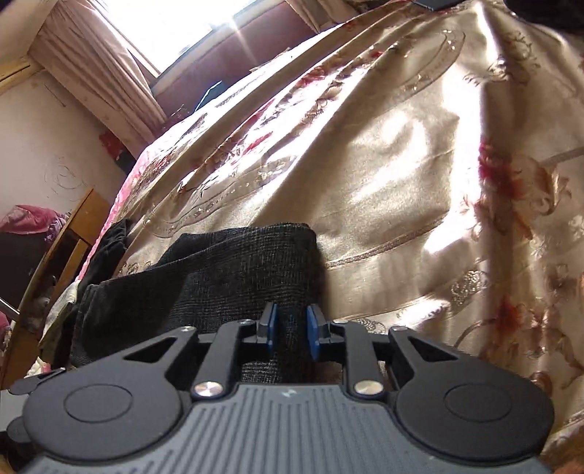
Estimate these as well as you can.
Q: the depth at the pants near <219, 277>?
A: Roughly 190 mm from the viewpoint.
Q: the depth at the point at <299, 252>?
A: Roughly 169 mm from the viewpoint.
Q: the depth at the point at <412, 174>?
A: Roughly 187 mm from the viewpoint.
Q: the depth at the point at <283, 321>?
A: Roughly 143 mm from the viewpoint.
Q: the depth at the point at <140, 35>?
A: Roughly 1646 mm from the viewpoint.
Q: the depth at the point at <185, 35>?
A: Roughly 1708 mm from the viewpoint.
